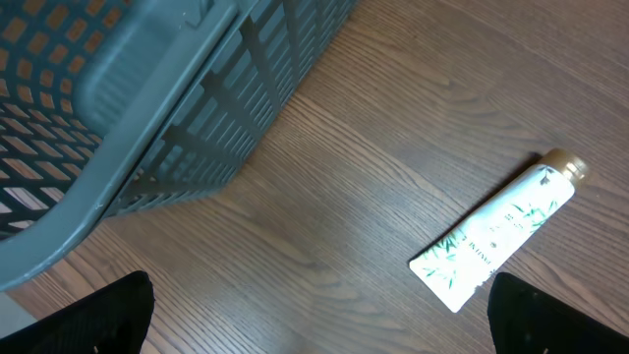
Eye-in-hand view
Q1. I need to line up with the grey basket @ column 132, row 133. How far sideways (meters)? Roughly is fine.
A1. Left 0.08 metres

Q2. how far is the hand from the gold cap at the finger tips
(in meters) Roughly is fine.
A2. 0.37 metres

Q3. How far does the TCP still need to travel forward to reach the level of the grey basket (meters)? Roughly is fine.
A3. 0.06 metres

